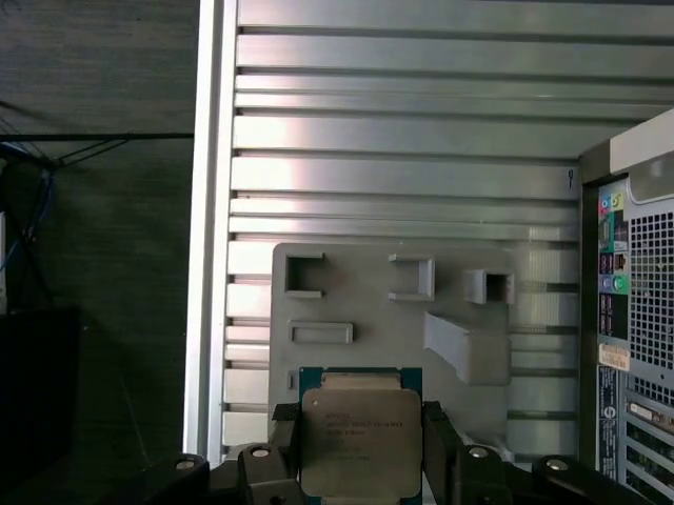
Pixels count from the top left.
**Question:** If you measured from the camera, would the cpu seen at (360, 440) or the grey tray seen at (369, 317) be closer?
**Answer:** The cpu

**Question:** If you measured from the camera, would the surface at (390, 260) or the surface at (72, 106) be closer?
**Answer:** The surface at (390, 260)

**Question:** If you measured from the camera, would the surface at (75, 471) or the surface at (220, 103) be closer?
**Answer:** The surface at (220, 103)

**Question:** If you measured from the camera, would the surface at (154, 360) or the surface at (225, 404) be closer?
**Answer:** The surface at (225, 404)

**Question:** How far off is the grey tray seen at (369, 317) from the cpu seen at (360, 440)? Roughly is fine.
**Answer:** 9 inches

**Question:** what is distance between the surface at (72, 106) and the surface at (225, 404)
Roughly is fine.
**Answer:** 51 inches

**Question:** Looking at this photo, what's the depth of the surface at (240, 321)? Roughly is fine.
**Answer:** 16 inches

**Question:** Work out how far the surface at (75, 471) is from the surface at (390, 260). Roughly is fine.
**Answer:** 52 inches

